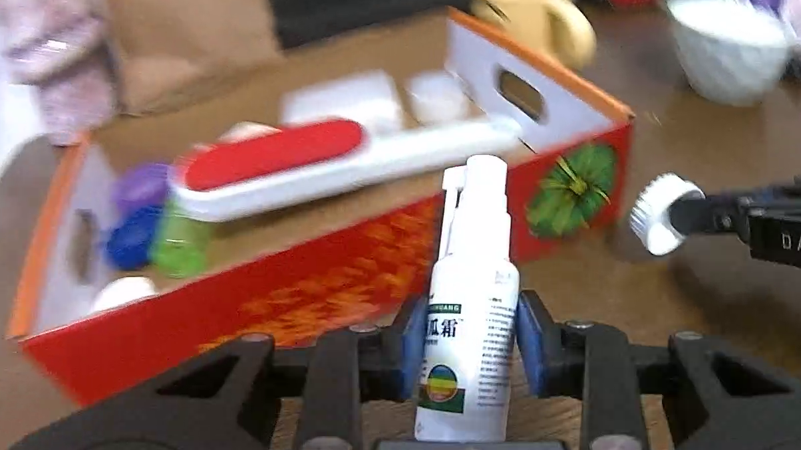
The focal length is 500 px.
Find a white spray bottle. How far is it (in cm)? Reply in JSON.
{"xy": [470, 305], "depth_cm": 13.2}
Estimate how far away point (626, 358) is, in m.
0.086
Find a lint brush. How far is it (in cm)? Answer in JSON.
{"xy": [317, 165], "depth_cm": 28.5}
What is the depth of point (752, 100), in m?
0.389
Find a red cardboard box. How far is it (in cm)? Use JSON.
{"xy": [317, 298], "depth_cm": 20.6}
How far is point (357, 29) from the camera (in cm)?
50.2
